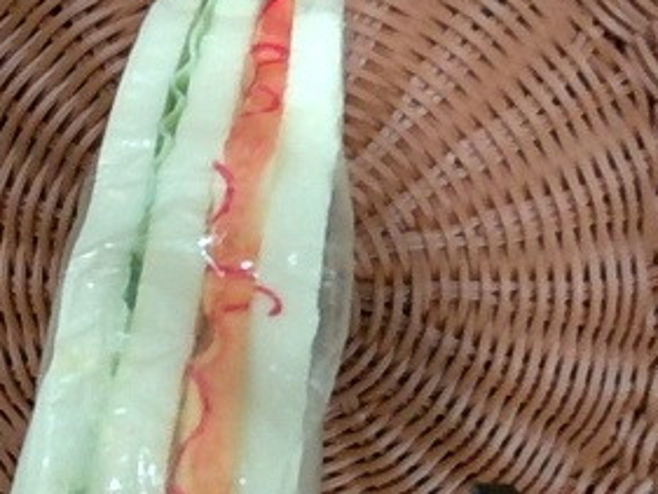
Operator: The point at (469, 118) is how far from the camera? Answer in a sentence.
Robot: The depth of the point at (469, 118) is 24.0 centimetres.
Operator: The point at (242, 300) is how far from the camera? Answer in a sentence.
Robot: The depth of the point at (242, 300) is 17.1 centimetres.
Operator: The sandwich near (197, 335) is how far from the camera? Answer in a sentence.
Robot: The depth of the sandwich near (197, 335) is 16.7 centimetres.
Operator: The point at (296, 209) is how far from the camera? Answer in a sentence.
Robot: The depth of the point at (296, 209) is 18.0 centimetres.
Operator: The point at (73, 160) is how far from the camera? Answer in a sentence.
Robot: The depth of the point at (73, 160) is 24.4 centimetres.
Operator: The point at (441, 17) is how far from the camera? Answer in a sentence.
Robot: The depth of the point at (441, 17) is 23.5 centimetres.
